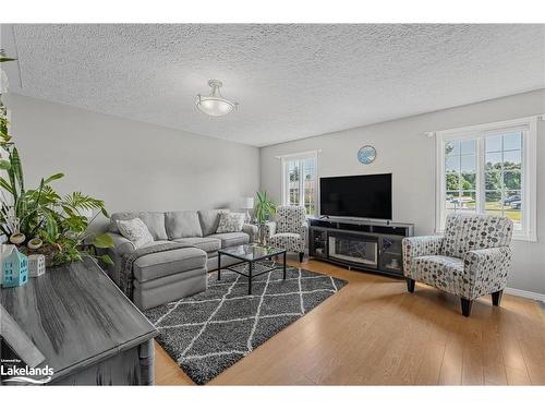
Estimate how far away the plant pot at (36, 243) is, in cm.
138.7
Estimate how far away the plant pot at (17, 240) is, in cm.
135.2
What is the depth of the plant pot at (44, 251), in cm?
143.6
